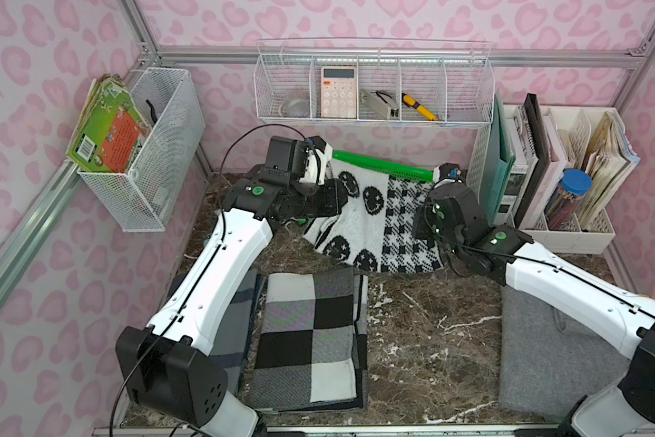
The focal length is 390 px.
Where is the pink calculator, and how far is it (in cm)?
(339, 83), 96.4 cm
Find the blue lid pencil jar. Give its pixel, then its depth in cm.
(561, 213), 98.1 cm
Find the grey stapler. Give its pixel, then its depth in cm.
(388, 108), 90.9 cm
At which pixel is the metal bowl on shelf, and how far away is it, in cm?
(293, 108), 96.3 cm
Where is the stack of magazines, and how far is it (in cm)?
(610, 156), 88.8 cm
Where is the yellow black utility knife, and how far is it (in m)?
(424, 112), 0.995 m
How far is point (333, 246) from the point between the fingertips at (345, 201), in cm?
9.6
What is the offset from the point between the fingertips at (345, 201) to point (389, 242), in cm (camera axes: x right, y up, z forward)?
9.0, -8.8, 4.7
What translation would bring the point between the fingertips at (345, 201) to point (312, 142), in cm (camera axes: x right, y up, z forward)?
-5.4, 10.7, -8.0
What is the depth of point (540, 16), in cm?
92.1
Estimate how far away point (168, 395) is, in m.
0.427
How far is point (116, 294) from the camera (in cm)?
84.6
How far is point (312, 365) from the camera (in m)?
0.840
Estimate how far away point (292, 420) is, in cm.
79.0
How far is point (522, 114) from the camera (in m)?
0.960
